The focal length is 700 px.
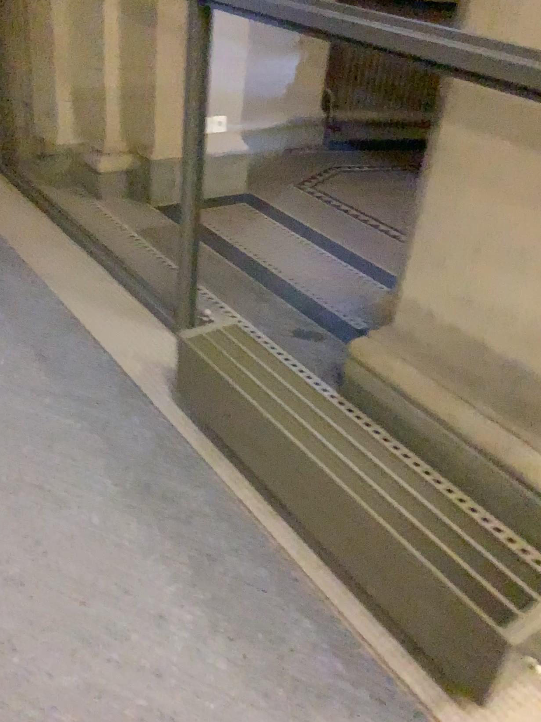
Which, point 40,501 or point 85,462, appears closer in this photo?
point 40,501

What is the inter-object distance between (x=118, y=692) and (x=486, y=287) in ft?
4.42

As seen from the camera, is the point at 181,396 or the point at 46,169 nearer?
the point at 181,396

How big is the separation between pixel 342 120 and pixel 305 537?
3.59 meters

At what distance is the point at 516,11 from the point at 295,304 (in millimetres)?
1450

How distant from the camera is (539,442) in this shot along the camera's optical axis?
1.85 meters

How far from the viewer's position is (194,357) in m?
2.04

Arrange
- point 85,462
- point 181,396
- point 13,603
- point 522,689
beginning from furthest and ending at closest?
point 181,396
point 85,462
point 13,603
point 522,689

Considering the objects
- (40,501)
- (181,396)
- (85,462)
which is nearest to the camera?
(40,501)

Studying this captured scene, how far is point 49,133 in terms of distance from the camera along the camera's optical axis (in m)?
3.73

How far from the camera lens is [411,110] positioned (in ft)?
16.2

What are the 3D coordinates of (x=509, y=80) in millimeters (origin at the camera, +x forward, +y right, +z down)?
(1241, 427, -500)

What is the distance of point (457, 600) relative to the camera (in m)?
1.33

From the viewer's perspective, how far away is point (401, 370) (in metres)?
2.18

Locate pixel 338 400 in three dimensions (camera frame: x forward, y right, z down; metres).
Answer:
(2.32, 0.23, 0.13)

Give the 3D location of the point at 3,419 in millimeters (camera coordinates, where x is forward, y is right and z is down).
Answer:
(2059, -792, 174)

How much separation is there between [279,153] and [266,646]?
11.5 ft

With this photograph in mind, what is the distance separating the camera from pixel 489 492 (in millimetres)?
1944

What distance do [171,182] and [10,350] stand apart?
1577 millimetres

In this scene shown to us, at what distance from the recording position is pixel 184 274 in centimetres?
235

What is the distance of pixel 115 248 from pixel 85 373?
100 cm

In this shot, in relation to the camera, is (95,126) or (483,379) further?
(95,126)

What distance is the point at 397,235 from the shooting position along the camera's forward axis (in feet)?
11.9
